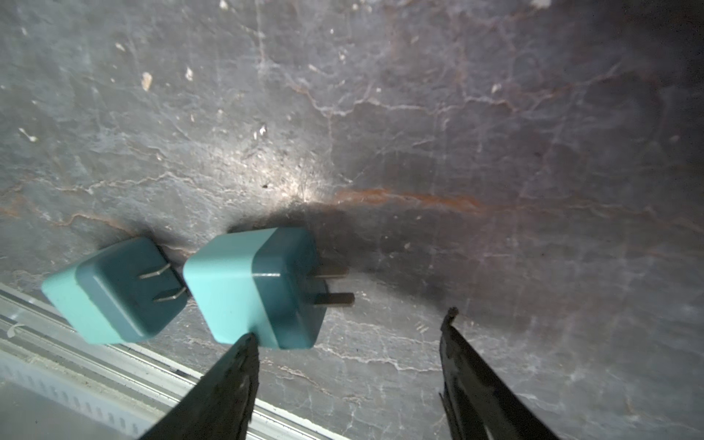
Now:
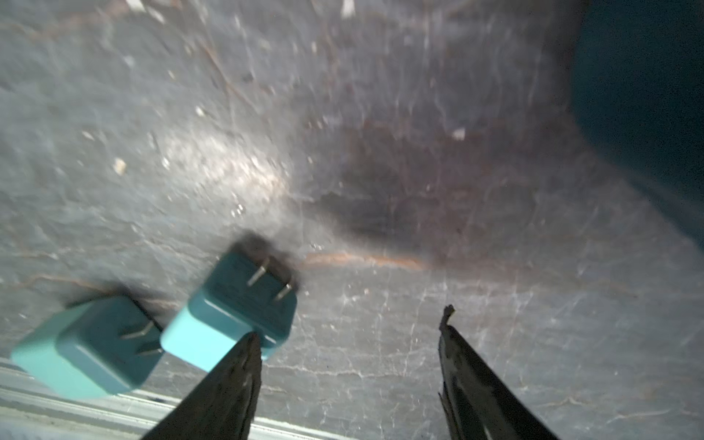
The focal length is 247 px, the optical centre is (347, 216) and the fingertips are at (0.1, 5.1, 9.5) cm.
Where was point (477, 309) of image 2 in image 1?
[563, 282]
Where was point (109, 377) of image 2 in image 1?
[123, 319]
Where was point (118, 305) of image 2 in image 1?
[141, 246]
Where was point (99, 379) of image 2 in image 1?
[113, 319]
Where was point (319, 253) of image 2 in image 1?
[350, 189]
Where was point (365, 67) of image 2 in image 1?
out of view
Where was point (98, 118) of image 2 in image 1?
[128, 24]
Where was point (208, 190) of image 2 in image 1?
[231, 106]
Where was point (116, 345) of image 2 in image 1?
[133, 286]
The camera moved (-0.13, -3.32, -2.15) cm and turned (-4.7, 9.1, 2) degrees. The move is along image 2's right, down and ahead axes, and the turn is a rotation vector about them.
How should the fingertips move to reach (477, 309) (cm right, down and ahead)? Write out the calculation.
Match in image 1: (563, 282)
Lens distortion: small
Without the rotation = (563, 282) rotated by (4.7, -9.1, -2) degrees = (501, 249)
Shift in y = 249 - 309 = -60 px
Pixels from centre = 249 - 216 = 33 px
Depth = (focal length × move down - pixels from centre × move ahead) / shift = (247 × (-3.32) - 33 × (-2.15)) / (-60) = (-820.04 - (-70.95)) / (-60) = -749.09 / (-60) = 12.5 cm
Right of the camera ≈ 6.6 cm
Down from the camera ≈ 4.4 cm
From the fingertips = (right, down, depth) - fingertips = (6.6, 4.4, 12.5) - (0.1, 5.1, 9.5) = (6.5, -0.7, 3.0) cm
Between the fingers? no
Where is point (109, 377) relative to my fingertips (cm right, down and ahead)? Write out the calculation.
Match in image 1: (123, 319)
Lens distortion: small
Without the rotation = (123, 319) rotated by (4.7, -9.1, -2) degrees = (53, 321)
Shift in x = 53 - 109 = -56 px
Pixels from centre = 53 - 347 = -294 px
Depth = (focal length × move right - pixels from centre × move ahead) / shift = (247 × (-0.13) - (-294) × (-2.15)) / (-56) = (-32.11 - 632.1) / (-56) = -664.21 / (-56) = 11.9 cm
Right of the camera ≈ -11.5 cm
Down from the camera ≈ 7.3 cm
From the fingertips = (right, down, depth) - fingertips = (-11.5, 7.3, 11.9) - (0.1, 5.1, 9.5) = (-11.6, 2.2, 2.4) cm
Between the fingers? no
